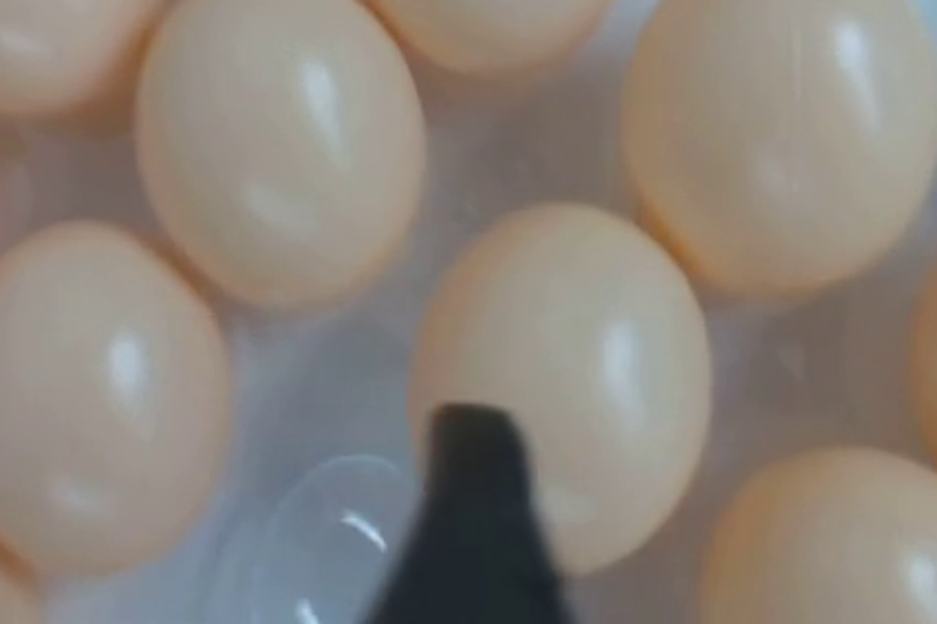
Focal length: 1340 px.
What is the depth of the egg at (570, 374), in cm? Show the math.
Actual size ≈ 4.2 cm
Endpoints: (445, 278), (694, 471)
Apparent size = √((694 − 445)² + (471 − 278)²) = 315 px
Distance = focal length × actual size ÷ apparent size = 1340 × 4.2 ÷ 315 = 17.9 cm
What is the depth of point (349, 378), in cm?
22.3
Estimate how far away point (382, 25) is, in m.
0.197
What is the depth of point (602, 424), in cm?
17.4
